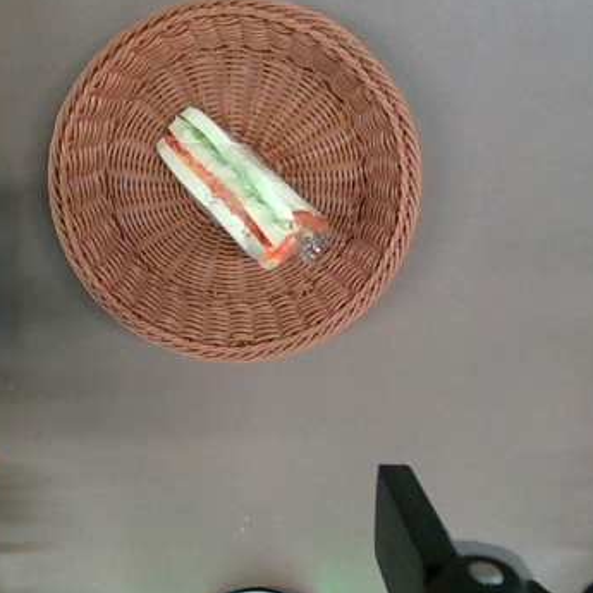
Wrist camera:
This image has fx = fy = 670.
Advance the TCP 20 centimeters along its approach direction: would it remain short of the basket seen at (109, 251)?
Yes.

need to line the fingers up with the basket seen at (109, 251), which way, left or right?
Left, judging by the image.

